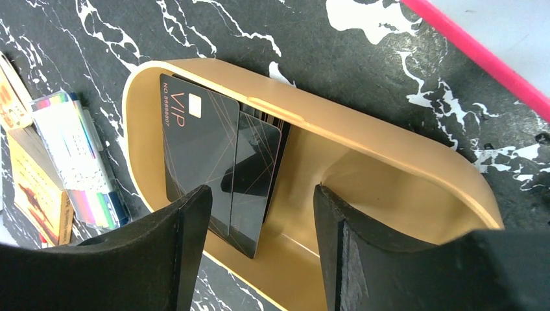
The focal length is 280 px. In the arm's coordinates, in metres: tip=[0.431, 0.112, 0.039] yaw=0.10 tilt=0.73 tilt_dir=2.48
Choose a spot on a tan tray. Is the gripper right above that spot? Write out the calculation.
Tan tray: pixel (423, 207)
Where the gripper would land: (260, 191)
Error right in the picture ≈ 0.076 m
Error up in the picture ≈ 0.003 m
Picture right, in the arm's axes = (cos(yaw), sin(yaw)) = (cos(0.10), sin(0.10)) = (0.995, 0.100)
Picture up, in the arm's axes = (-sin(yaw), cos(yaw)) = (-0.100, 0.995)
Move = error right × picture right + error up × picture up = 0.076 × (0.995, 0.100) + 0.003 × (-0.100, 0.995) = (0.075, 0.011) m
Goal = tip + move = (0.431, 0.112) + (0.075, 0.011) = (0.506, 0.123) m
Distance to move = √(0.075² + 0.011²) = 0.076 m
Lined up (within 0.02 m)? 0.076 ≥ 0.02, so no
